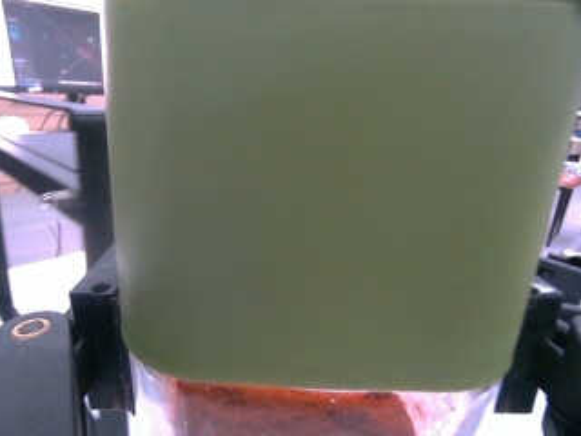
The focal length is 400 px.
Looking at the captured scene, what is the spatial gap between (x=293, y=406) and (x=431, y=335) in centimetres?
2.5

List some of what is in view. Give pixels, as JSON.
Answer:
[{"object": "green band", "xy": [340, 182]}]

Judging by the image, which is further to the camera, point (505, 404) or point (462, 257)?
point (505, 404)

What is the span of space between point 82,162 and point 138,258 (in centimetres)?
10.1

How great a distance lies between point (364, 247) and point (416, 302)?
12 millimetres

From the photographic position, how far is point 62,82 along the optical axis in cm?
138.3

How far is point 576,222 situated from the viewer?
306.9cm

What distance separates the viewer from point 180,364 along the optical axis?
2.46 inches

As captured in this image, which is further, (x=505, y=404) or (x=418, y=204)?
(x=505, y=404)

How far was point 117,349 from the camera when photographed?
7.9 centimetres

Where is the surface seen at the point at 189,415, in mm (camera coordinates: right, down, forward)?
(-17, 34, 67)

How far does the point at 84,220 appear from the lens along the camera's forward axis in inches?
5.75

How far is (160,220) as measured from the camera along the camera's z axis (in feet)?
0.18

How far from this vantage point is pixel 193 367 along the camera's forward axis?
0.206 ft

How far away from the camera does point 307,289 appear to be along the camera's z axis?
6.0cm

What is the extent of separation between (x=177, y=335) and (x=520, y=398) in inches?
2.88

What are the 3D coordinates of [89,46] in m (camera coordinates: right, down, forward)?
(-0.760, -0.651, 1.423)
